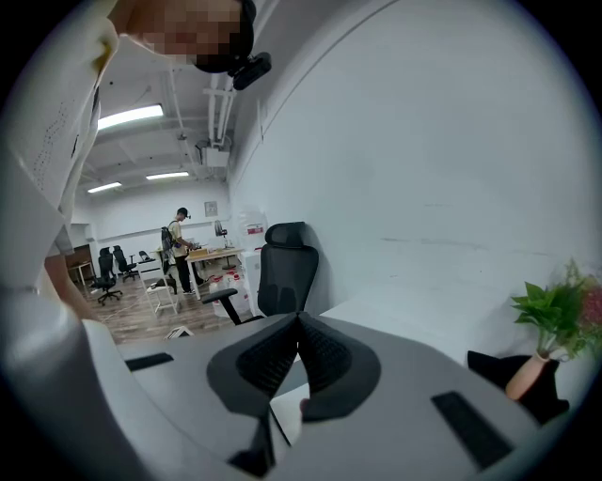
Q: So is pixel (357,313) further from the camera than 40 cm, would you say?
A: Yes.
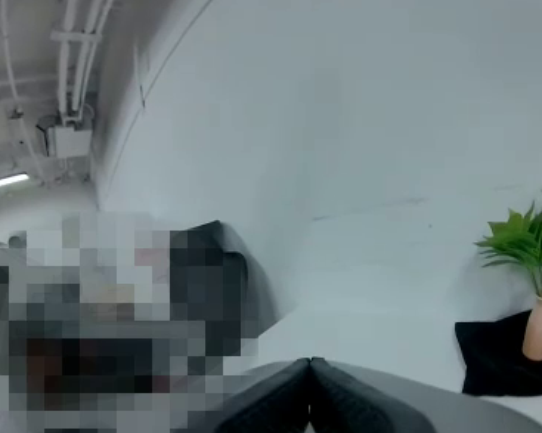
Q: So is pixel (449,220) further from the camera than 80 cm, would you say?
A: No.
